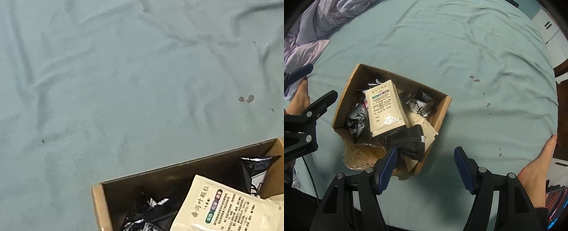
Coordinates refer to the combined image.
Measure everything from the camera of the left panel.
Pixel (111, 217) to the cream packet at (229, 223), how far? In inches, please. approx 4.4 inches
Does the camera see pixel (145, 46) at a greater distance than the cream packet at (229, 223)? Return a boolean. True
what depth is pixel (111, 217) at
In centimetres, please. I'd estimate 22.4 centimetres.
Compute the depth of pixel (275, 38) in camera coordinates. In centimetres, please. Roughly 40.4 centimetres.
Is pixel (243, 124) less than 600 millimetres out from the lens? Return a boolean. True
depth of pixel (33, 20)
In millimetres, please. Approximately 404 millimetres.
